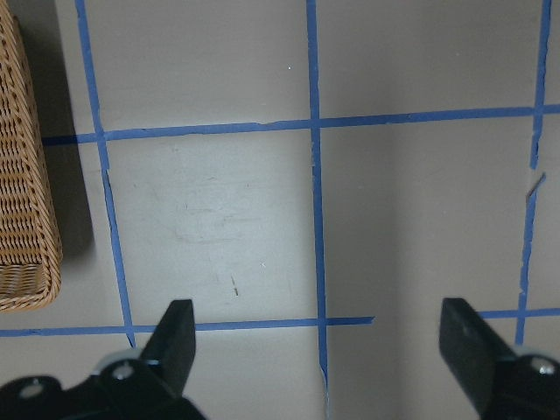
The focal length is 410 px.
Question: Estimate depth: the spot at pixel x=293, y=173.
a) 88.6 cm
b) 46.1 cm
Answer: b

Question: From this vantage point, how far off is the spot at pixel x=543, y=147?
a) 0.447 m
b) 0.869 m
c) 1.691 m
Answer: a

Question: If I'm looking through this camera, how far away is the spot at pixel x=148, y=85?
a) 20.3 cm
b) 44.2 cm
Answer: b

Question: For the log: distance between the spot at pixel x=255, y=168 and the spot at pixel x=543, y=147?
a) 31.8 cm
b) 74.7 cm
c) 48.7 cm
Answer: a

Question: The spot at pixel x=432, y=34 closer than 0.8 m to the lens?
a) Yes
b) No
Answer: a

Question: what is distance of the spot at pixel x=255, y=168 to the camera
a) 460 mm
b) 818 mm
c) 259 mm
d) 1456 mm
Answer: a

